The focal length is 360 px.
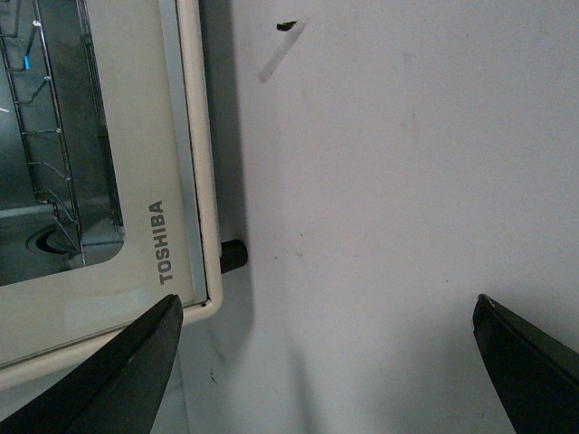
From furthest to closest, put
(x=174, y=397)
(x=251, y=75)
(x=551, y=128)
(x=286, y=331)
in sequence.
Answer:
(x=174, y=397), (x=286, y=331), (x=251, y=75), (x=551, y=128)

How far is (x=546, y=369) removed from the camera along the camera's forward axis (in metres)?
0.075

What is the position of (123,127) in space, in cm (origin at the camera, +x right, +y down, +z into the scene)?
(-6.7, -3.9, 14.5)

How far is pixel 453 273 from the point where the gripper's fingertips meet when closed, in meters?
0.040

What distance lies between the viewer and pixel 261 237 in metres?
0.194

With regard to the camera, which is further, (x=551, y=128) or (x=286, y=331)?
(x=286, y=331)

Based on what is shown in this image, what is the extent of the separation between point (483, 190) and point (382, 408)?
0.097 metres

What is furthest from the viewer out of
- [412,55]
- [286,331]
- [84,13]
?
[286,331]

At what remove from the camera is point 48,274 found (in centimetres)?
14.3

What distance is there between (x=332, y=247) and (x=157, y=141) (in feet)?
0.283

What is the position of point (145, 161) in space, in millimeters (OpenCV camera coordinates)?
(-61, -26, 152)

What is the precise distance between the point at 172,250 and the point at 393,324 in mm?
102

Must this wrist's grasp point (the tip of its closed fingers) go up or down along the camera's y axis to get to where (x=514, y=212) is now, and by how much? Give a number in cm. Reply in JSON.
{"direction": "up", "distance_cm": 2.4}

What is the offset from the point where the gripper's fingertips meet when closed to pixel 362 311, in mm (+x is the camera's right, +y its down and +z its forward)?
(20, 14, 40)

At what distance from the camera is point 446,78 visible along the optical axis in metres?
0.096

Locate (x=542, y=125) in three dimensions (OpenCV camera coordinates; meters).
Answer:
(0.057, -0.022, 0.081)

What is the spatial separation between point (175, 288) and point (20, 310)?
0.060 meters

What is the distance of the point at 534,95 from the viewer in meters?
0.081

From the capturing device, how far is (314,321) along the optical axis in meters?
0.170

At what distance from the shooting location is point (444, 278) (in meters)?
0.109

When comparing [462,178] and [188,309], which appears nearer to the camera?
[462,178]

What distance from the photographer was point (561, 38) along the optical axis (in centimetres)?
7.5

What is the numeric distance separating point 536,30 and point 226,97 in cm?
14.9

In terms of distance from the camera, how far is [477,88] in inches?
3.55

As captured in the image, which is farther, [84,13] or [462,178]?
[84,13]

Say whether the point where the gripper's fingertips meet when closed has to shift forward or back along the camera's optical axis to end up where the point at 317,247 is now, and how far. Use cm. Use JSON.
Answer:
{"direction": "forward", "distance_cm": 5.5}

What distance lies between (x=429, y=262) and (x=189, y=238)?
0.355ft
